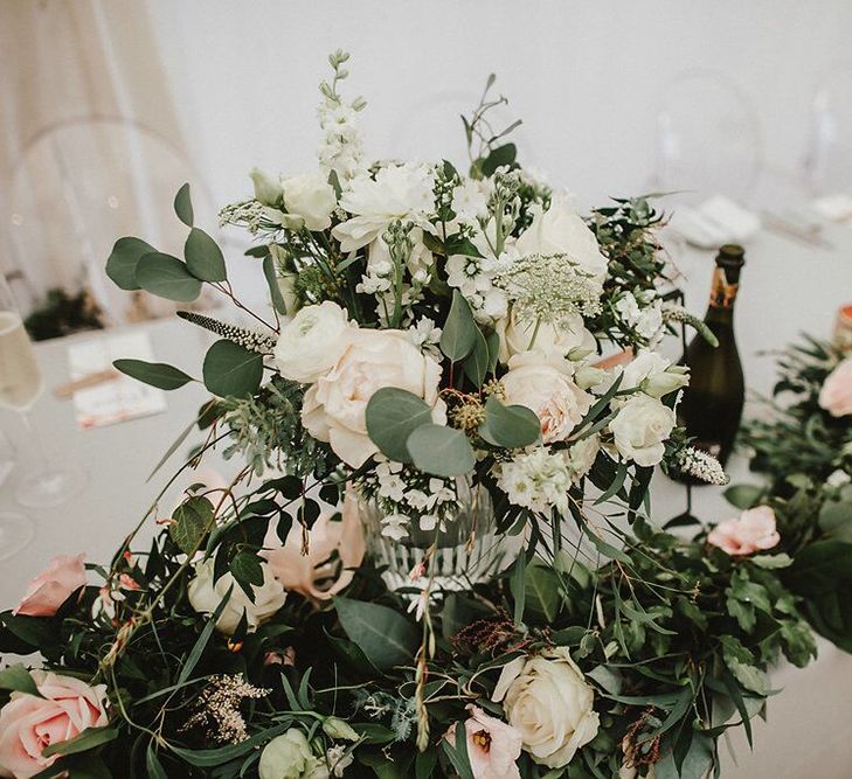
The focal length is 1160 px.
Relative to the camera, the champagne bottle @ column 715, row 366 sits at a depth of 60 inches.
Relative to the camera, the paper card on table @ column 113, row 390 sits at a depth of 68 inches.
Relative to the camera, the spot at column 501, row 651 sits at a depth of 45 inches.
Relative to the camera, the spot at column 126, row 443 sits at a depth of 64 inches.
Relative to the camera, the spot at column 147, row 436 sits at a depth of 65 inches.
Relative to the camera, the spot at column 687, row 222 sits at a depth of 87 inches.
